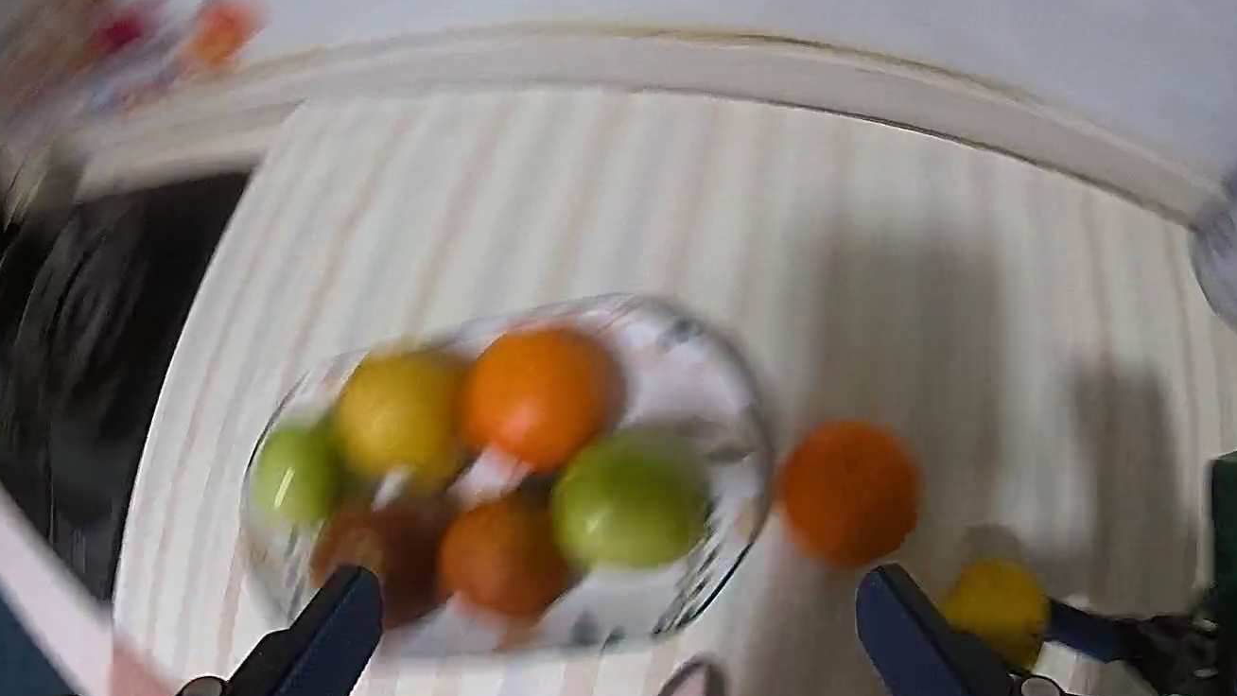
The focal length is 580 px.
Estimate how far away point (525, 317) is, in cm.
28.4
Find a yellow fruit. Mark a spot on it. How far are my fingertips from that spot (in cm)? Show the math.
Where the fingertips would meet: pixel (616, 550), depth ≈ 13.1 cm
Yellow fruit: pixel (394, 410), depth ≈ 24.1 cm
Forward = object depth − fingertip depth = 24.1 − 13.1 = 11.0 cm
Right of the fingertips ≈ -9.7 cm
Down from the fingertips ≈ -3.0 cm
Distance = √(forward² + right² + down²) = √(11.0² + (-9.7)² + (-3.0)²) = 15.0 cm
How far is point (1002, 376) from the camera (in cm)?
26.1
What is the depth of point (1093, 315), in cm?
25.9
